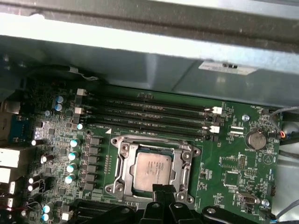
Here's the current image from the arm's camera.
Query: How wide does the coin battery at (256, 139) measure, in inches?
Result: 0.9 in.
